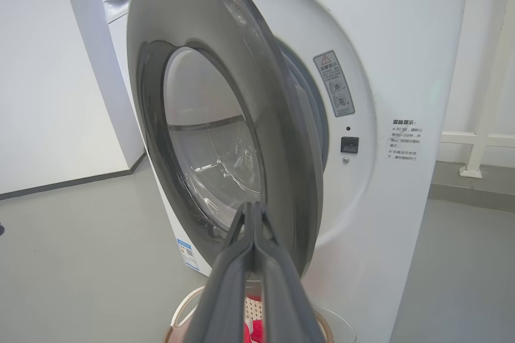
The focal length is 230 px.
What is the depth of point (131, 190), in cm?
136.9
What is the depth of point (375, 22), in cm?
22.5
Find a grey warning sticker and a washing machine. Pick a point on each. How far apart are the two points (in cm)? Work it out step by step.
Grey warning sticker: at (327, 62), depth: about 27.7 cm
Washing machine: at (291, 88), depth: about 15.9 cm
Offset across the image: about 10.2 cm
Depth offset = 27.7 - 15.9 = 11.8 cm
Distance = sqrt(offset across the image^2 + depth offset^2) = sqrt(10.2^2 + 11.8^2) = 15.6 cm
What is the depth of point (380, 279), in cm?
33.7
